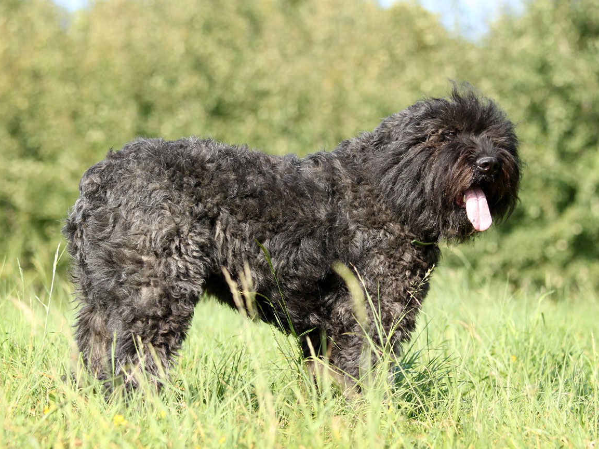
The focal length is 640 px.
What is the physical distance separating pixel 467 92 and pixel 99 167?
2526 millimetres

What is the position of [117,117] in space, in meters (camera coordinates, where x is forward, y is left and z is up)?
(18.64, 5.32, 3.12)

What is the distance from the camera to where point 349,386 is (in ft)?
12.8

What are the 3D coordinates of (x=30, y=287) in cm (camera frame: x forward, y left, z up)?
(585, 247, -58)

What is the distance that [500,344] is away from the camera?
477 cm

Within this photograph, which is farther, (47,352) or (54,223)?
(54,223)

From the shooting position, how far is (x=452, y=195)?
4037mm

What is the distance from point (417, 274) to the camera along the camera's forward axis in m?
4.06

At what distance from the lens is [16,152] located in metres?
20.6

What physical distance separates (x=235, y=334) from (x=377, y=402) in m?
2.51

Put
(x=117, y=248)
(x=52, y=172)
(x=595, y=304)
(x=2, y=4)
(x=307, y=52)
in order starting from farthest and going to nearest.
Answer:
(x=2, y=4) → (x=307, y=52) → (x=52, y=172) → (x=595, y=304) → (x=117, y=248)

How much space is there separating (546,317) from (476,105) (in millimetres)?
2650

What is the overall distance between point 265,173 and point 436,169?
1074 millimetres

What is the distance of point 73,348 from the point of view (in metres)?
3.26

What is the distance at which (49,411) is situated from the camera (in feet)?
8.96

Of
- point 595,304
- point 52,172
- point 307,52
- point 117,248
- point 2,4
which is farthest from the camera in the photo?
point 2,4

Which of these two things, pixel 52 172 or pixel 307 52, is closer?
pixel 52 172

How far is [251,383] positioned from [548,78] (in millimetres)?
15163

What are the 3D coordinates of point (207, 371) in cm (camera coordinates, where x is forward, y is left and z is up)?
(382, 55, -88)

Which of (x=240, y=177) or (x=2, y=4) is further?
(x=2, y=4)

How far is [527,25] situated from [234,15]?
10444mm

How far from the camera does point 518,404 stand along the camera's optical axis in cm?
358

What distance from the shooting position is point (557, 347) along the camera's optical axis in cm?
489
